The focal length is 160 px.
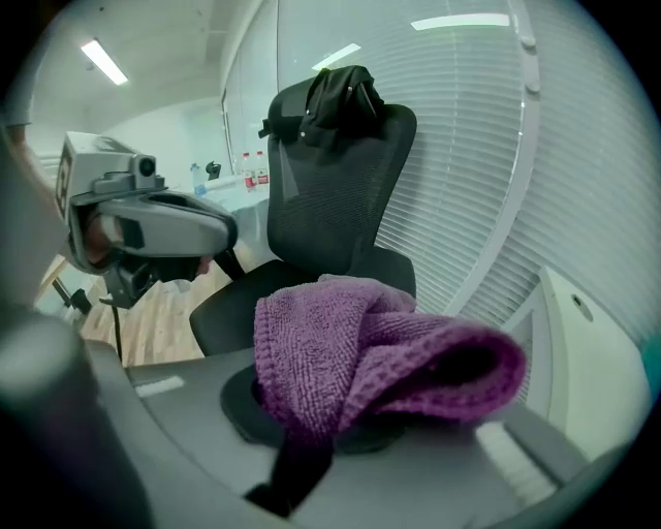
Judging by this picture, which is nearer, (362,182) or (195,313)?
(362,182)

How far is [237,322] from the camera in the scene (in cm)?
43.2

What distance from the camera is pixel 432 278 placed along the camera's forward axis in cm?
44.4

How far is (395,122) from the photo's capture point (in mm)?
300

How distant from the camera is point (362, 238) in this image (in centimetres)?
42.8

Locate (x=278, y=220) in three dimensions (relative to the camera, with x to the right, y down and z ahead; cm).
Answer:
(-18.8, -15.0, 58.1)

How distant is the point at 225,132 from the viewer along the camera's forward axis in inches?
100.17

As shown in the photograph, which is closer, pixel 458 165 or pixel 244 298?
pixel 458 165

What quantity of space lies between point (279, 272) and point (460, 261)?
25.12 inches

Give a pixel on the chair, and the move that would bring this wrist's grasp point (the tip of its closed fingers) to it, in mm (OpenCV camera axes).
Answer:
[332,196], offset (22, -240, 341)

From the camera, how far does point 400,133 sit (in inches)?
11.91

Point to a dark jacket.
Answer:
(340, 93)

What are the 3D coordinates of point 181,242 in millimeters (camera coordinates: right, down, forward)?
(-93, -11, 78)

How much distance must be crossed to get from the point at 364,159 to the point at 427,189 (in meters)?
0.190

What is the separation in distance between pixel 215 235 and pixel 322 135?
411 millimetres

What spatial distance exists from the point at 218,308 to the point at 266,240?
36.1 centimetres

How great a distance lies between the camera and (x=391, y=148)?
327 mm

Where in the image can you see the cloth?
[362,351]

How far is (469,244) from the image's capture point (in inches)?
12.55

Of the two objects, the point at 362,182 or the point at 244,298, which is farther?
the point at 244,298
